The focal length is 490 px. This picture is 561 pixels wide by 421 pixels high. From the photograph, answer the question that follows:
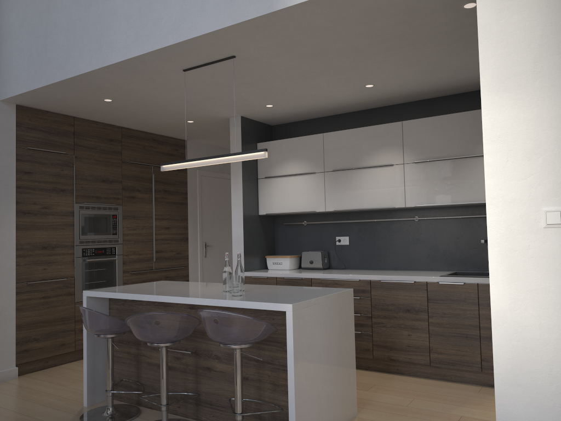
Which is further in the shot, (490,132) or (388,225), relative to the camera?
(388,225)

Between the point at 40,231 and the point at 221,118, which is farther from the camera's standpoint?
the point at 221,118

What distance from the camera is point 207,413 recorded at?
10.5 ft

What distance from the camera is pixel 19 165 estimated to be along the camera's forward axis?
450 centimetres

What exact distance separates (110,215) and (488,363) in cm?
696

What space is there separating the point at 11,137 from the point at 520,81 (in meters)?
4.22

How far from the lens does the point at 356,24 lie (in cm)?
297

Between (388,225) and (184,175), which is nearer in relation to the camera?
(388,225)

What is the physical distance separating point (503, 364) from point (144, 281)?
4.41m

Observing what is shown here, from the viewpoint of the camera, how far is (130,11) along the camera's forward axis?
3437mm

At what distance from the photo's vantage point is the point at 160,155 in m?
5.98

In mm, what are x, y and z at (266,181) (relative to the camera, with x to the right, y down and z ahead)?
(-152, -313, 5294)

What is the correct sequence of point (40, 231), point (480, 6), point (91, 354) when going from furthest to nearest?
point (40, 231) > point (91, 354) > point (480, 6)

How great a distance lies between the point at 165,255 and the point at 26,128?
2151 millimetres

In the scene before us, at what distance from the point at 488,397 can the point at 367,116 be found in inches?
111

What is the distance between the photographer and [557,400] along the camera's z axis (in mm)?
1956

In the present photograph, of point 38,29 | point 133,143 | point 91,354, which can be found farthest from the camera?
point 133,143

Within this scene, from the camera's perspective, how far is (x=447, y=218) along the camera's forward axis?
4549mm

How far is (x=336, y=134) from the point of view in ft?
15.9

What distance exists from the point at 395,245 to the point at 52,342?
3.47 m

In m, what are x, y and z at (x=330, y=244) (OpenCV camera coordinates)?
(0.53, 0.37, 5.21)

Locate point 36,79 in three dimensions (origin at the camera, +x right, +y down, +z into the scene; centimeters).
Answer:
(-204, -110, 406)

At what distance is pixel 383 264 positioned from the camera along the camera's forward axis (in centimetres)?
488
